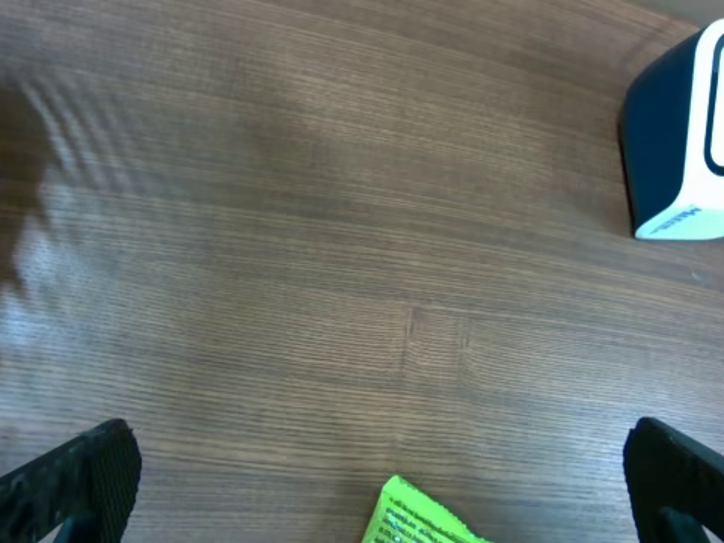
A curtain drawn across the picture starting from the right side would cover which first, the white barcode scanner or the green packet at (411, 519)?
the white barcode scanner

If someone looks at this photo as it is, which side, right or left, should they search for the white barcode scanner?
right

In pixel coordinates with the origin at the top-left and y increasing downward, which has the smaller y value: the green packet at (411, 519) or the white barcode scanner?
the white barcode scanner

